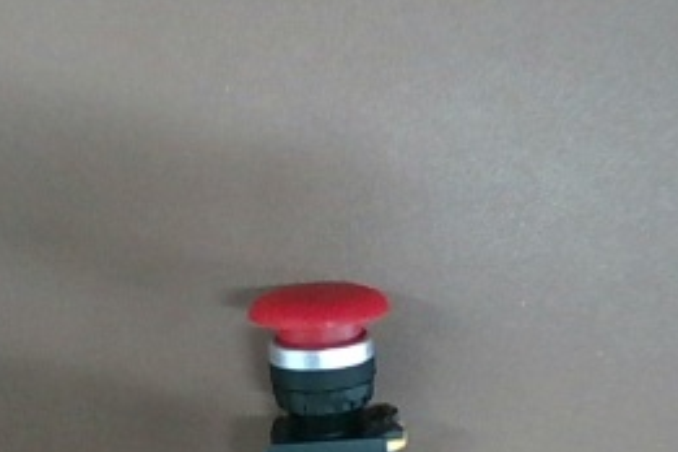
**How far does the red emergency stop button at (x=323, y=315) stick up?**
Its top is 3.3cm up.

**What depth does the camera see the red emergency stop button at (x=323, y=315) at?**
Close to 26.2cm.

